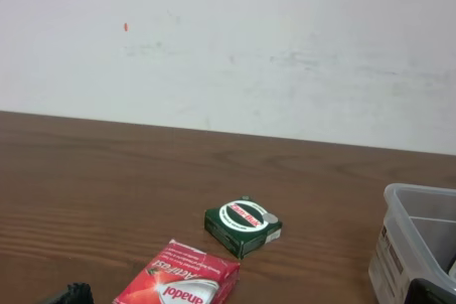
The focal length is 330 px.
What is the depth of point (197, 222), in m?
0.39
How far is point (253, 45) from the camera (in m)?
0.54
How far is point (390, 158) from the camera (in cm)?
59.2
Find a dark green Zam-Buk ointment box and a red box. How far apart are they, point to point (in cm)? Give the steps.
Dark green Zam-Buk ointment box: pixel (243, 225), depth ≈ 34.7 cm
Red box: pixel (169, 303), depth ≈ 24.6 cm
Offset across the image ≈ 7.2 cm
Depth offset = 34.7 − 24.6 = 10.1 cm
Total distance = √(offset across the image² + depth offset²) = √(7.2² + 10.1²) = 12.4 cm
